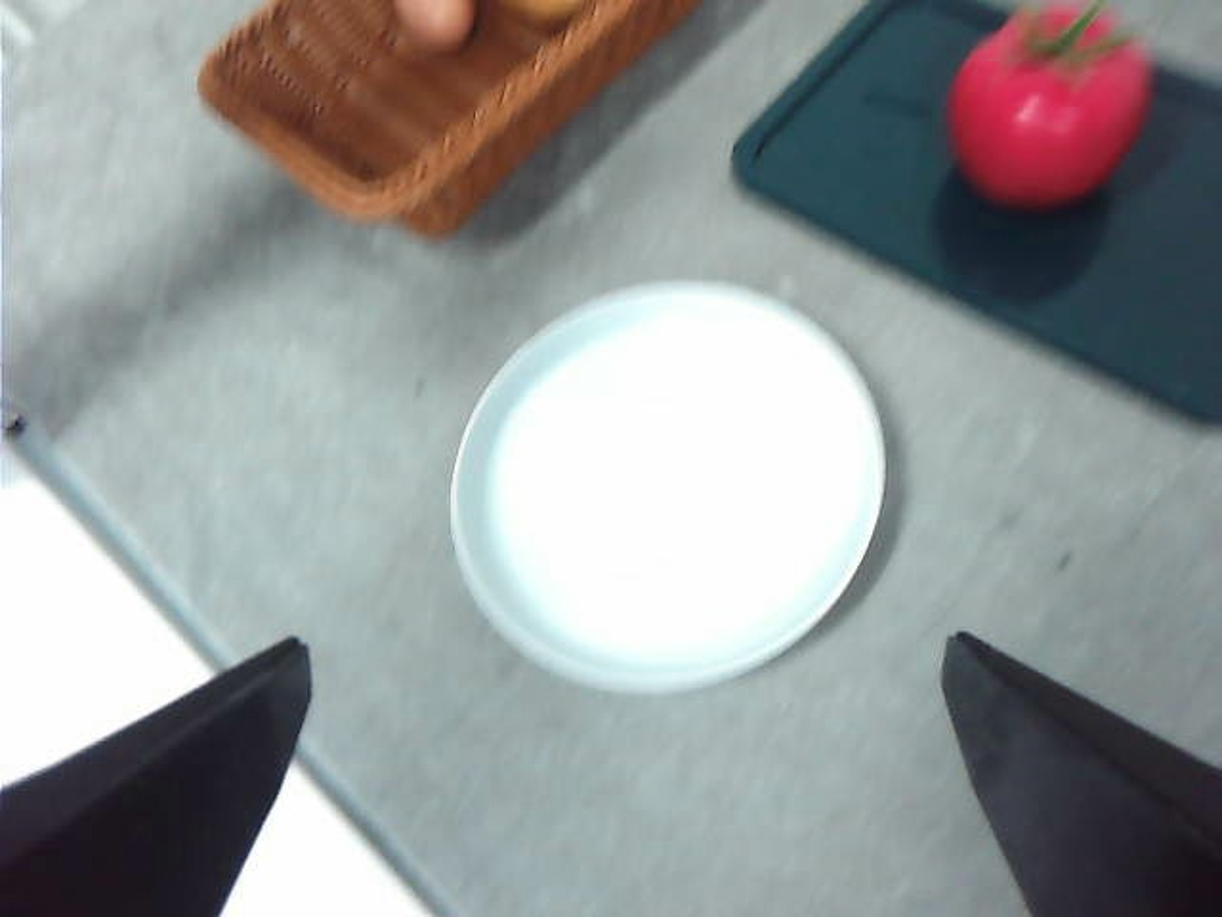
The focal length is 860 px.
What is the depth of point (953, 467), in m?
0.355
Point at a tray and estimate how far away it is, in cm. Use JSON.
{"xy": [1146, 268], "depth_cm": 36.8}
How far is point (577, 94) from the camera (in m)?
0.475
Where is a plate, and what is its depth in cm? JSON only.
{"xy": [669, 482], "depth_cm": 37.8}
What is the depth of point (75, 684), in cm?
40.5
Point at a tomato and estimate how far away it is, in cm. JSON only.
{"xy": [1049, 111], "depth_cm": 34.3}
